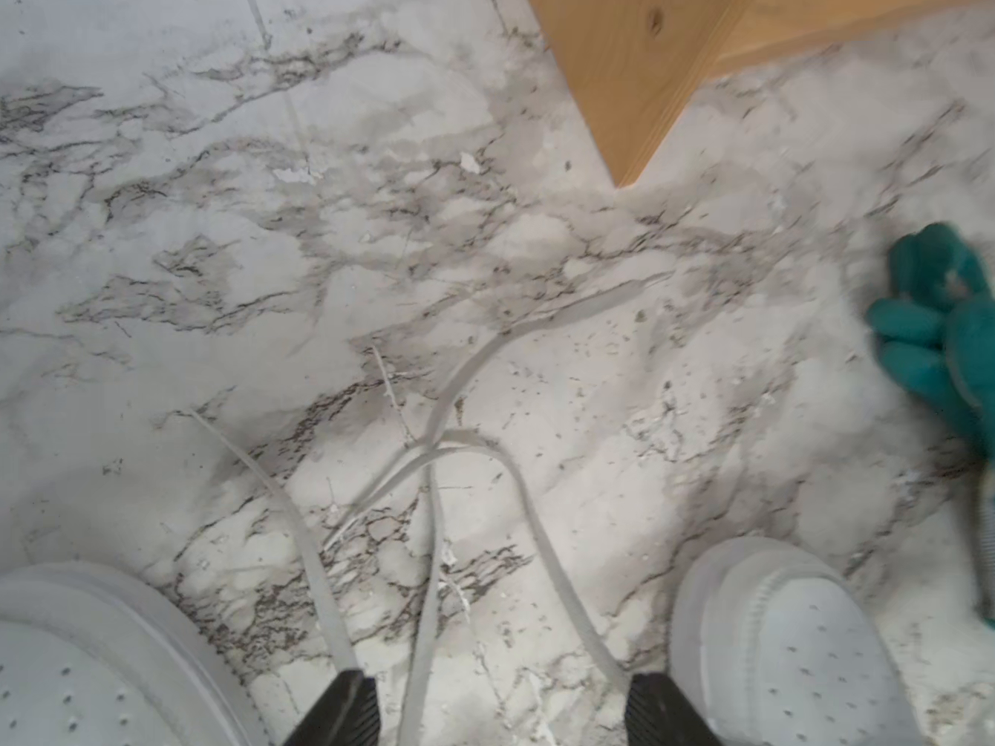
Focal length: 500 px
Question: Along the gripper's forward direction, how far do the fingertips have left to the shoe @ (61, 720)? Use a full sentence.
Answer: To be level with the shoe @ (61, 720), the gripper must still advance 3.1 cm.

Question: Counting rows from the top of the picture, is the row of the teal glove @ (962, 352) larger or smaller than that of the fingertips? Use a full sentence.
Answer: The row number is smaller for the teal glove @ (962, 352).

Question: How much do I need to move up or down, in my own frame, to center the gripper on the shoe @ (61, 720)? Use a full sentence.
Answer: The TCP, moving up or down in the tool frame to center on the shoe @ (61, 720), needs to go 5.5 cm down.

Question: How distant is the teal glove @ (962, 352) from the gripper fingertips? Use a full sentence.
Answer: The distance from the fingertips to the teal glove @ (962, 352) is 29.3 cm.

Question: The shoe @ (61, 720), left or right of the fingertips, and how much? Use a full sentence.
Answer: Laterally, the shoe @ (61, 720) lies away from the gripper tips by 13.1 cm to the left.

